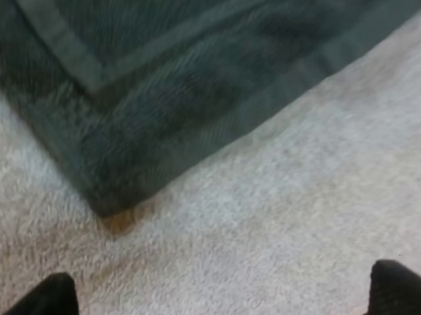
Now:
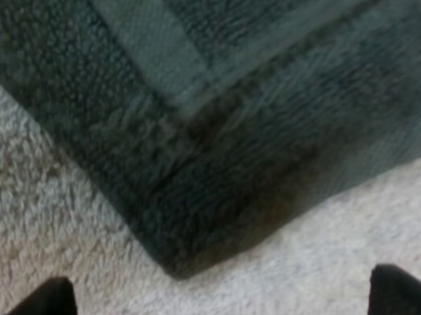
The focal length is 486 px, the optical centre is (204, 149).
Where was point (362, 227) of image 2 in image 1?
[222, 185]
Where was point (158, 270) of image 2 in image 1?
[88, 216]
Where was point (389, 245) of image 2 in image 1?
[245, 199]
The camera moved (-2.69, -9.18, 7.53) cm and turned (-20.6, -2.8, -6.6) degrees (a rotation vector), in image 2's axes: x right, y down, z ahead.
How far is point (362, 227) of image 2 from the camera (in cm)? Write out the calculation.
Match in image 1: (222, 185)
Lens distortion: small
Corrected for the turn = (222, 185) rotated by (20.6, 2.8, 6.6) degrees = (253, 10)
Shift in y = 10 − 227 = -217 px
Pixels from centre = 10 − 149 = -139 px
Depth = (focal length × move down − pixels from centre × move ahead) ÷ shift = (486 × (-9.18) − (-139) × 7.53) ÷ (-217) = (-4461.48 − (-1046.67)) ÷ (-217) = -3414.81 ÷ (-217) = 15.7 cm
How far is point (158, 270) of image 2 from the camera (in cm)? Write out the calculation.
Match in image 1: (88, 216)
Lens distortion: small
Corrected for the turn = (88, 216) rotated by (20.6, 2.8, 6.6) degrees = (114, 27)
Shift in y = 27 − 270 = -243 px
Pixels from centre = 27 − 149 = -122 px
Depth = (focal length × move down − pixels from centre × move ahead) ÷ shift = (486 × (-9.18) − (-122) × 7.53) ÷ (-243) = (-4461.48 − (-918.66)) ÷ (-243) = -3542.82 ÷ (-243) = 14.6 cm
